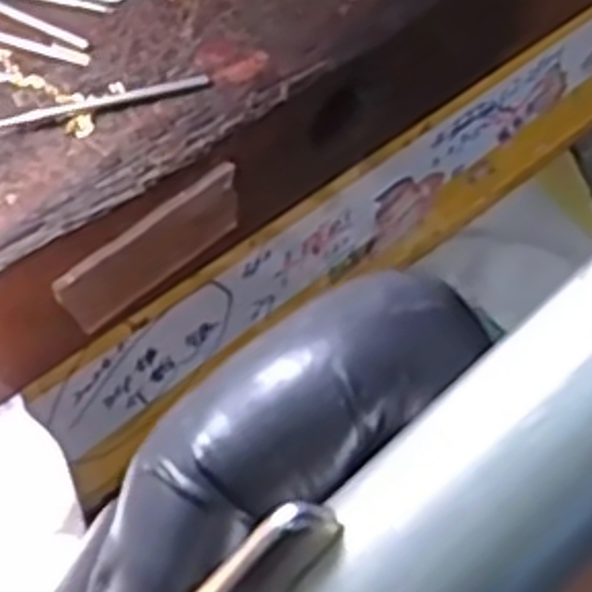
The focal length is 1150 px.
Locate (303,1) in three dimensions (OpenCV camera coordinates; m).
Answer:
(0.002, -0.064, 0.248)

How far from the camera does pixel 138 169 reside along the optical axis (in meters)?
0.22

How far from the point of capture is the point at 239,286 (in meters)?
0.30

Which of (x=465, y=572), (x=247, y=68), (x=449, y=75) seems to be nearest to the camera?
(x=465, y=572)

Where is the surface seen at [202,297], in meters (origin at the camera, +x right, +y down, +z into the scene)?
(-0.024, 0.000, 0.289)

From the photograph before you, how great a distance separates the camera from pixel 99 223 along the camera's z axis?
0.720 feet

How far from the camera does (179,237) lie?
0.24 meters

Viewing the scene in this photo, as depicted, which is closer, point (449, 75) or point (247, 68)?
point (247, 68)

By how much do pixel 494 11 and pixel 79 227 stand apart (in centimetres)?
11.8

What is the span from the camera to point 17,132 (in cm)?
22.0

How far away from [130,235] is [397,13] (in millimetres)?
77

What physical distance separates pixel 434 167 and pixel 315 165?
0.282ft

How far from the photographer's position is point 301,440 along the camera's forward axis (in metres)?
0.12

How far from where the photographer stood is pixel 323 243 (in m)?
0.32

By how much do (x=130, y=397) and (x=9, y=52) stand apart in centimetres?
9.9

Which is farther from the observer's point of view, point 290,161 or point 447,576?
point 290,161

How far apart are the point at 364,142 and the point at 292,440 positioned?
0.16m

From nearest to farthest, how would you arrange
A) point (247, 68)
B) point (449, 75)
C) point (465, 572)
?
point (465, 572)
point (247, 68)
point (449, 75)

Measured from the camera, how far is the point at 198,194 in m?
0.23

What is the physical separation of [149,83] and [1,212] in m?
0.04

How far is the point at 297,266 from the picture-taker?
0.32m

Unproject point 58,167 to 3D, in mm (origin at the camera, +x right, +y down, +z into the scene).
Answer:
(-45, -24, 216)
